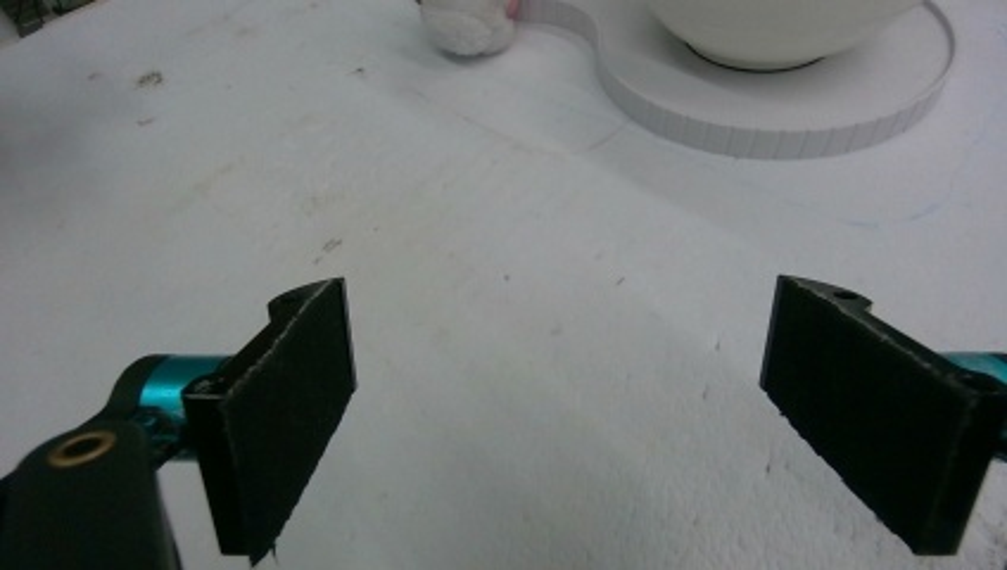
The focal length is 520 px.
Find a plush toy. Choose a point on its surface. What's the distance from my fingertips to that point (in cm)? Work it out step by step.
Where the fingertips would meet: pixel (543, 314), depth ≈ 11.2 cm
Plush toy: pixel (471, 24), depth ≈ 28.4 cm
Forward = object depth − fingertip depth = 28.4 − 11.2 = 17.2 cm
Right of the fingertips ≈ -2.6 cm
Down from the fingertips ≈ -15.0 cm
Distance = √(forward² + right² + down²) = √(17.2² + (-2.6)² + (-15.0)²) = 23.0 cm
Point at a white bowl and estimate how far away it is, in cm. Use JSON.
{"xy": [754, 34], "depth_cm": 21.2}
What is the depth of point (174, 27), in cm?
39.7
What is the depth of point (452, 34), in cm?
28.9
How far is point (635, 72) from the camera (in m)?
0.257
